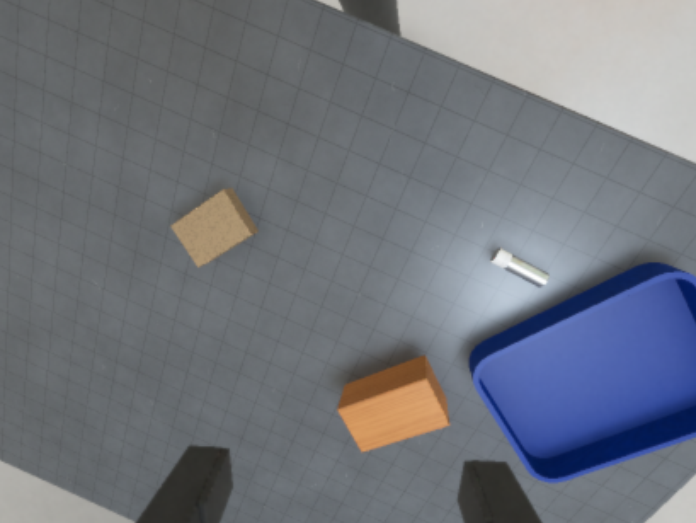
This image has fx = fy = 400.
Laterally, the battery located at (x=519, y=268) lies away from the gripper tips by 15 cm right.
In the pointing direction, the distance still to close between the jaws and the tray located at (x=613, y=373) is 26 cm.
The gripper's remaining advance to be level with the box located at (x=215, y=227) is 29 cm.
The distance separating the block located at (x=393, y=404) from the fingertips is 28 cm.
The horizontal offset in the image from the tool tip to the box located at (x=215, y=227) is 13 cm left.
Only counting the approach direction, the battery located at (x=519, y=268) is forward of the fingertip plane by 26 cm.
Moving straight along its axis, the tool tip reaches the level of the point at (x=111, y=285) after 33 cm.
